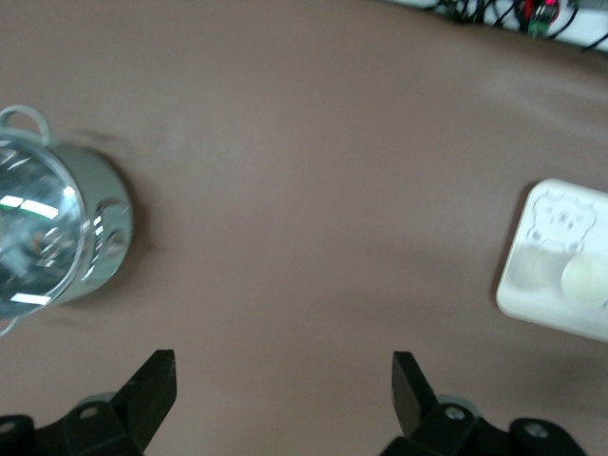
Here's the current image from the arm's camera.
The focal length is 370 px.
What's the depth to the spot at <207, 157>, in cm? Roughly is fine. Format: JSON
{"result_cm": 59}

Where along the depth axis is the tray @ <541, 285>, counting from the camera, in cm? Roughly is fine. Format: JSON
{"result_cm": 59}

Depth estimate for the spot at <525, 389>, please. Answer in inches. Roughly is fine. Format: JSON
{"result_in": 24}

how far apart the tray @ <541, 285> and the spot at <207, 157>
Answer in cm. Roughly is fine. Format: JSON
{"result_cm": 58}

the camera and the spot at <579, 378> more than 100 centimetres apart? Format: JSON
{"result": false}

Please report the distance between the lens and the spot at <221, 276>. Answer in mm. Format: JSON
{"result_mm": 605}

